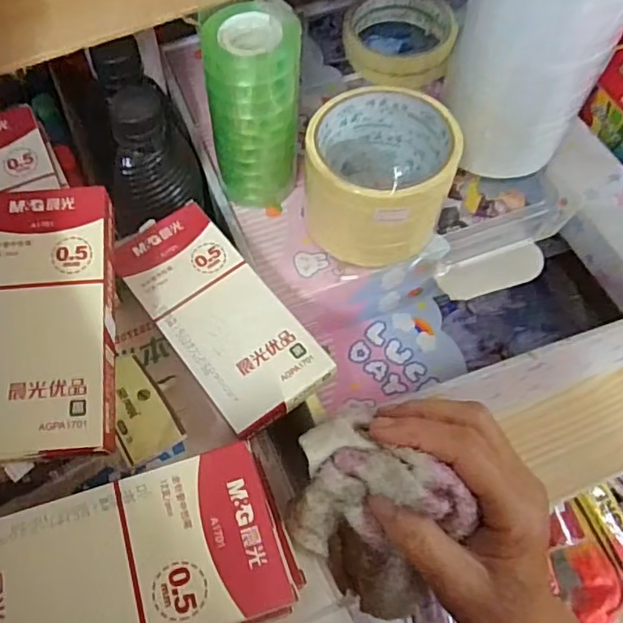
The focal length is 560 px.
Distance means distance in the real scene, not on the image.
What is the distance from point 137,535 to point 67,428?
0.062 meters

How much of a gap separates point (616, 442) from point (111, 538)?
37.0cm

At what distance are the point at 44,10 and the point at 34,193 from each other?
119 mm

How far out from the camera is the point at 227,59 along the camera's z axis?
312mm

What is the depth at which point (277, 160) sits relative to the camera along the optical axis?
372 millimetres

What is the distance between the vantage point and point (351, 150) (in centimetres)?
39.5

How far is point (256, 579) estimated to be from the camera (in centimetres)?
21.3

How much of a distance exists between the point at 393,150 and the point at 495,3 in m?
0.098

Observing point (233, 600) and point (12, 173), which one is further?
point (12, 173)

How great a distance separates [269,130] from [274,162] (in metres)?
0.026

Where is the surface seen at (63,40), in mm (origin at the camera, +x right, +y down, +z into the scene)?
(-144, -156, 312)

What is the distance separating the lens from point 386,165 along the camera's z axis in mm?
404

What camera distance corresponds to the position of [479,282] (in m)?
0.415

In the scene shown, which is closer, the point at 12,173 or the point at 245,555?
the point at 245,555

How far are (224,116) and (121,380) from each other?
0.557 ft

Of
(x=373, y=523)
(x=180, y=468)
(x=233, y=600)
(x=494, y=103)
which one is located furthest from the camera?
(x=494, y=103)

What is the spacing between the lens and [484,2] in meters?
0.341

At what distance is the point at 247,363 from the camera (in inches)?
12.21

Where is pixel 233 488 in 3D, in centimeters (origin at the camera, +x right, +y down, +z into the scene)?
(-3.4, 7.5, 23.1)

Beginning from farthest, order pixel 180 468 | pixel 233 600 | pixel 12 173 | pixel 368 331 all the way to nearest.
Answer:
pixel 368 331 > pixel 12 173 > pixel 180 468 > pixel 233 600

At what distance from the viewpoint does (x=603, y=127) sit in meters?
0.459

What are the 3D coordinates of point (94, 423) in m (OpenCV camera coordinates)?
(-0.102, 0.053, 0.249)

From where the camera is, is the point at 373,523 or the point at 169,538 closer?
the point at 169,538
